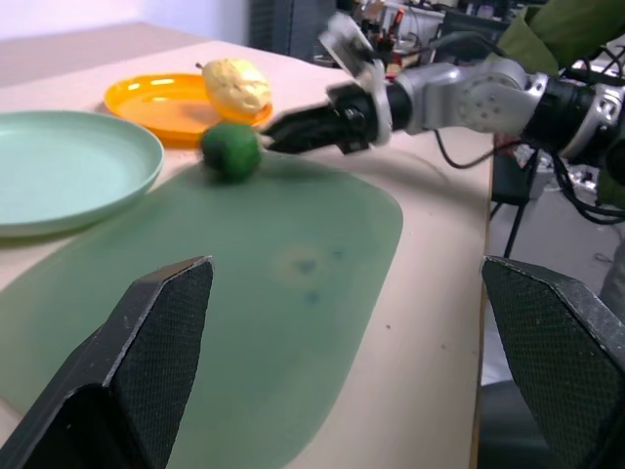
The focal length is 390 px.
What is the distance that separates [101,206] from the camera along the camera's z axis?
27.3 cm

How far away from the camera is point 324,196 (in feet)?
1.194

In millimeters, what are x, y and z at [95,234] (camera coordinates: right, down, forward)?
(-158, -1, 278)

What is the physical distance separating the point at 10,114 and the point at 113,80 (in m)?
0.209

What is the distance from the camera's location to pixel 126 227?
28.9 cm

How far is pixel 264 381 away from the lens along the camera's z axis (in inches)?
8.11

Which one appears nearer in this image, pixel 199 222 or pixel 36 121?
pixel 199 222

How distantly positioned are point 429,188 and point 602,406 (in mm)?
368

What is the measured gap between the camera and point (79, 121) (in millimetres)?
380

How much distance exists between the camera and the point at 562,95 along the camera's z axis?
0.327 metres

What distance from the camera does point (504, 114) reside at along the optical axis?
341 millimetres

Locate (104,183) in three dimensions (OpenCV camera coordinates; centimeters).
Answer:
(-17.9, -4.5, 32.9)

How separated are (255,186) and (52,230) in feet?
0.542

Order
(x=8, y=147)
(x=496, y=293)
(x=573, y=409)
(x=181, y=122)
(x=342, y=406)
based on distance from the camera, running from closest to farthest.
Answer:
(x=573, y=409)
(x=496, y=293)
(x=342, y=406)
(x=8, y=147)
(x=181, y=122)

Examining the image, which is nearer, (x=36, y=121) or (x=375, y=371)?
(x=375, y=371)

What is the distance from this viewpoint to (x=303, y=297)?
0.850 feet

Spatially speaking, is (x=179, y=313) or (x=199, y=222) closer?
(x=179, y=313)

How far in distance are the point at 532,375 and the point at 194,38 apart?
0.909 m

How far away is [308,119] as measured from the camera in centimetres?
35.7

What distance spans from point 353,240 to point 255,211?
0.086m

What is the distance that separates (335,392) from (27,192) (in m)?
0.284

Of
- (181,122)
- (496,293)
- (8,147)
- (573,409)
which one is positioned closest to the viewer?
(573,409)

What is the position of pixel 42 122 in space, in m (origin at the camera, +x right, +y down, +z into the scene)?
(-0.262, -0.110, 0.369)
